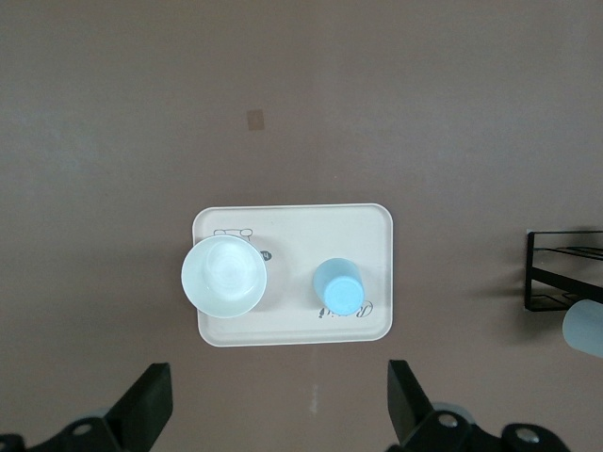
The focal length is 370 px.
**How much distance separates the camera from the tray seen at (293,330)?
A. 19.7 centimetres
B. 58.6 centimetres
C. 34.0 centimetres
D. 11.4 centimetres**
B.

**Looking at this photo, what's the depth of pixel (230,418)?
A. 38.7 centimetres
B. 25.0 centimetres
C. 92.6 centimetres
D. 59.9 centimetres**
D.

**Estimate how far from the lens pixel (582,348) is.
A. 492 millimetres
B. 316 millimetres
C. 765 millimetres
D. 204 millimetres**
A.

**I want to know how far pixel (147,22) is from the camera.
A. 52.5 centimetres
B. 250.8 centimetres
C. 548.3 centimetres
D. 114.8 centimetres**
A.

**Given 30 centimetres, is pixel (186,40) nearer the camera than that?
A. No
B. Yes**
A.

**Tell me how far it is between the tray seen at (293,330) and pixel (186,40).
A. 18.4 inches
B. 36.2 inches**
A.

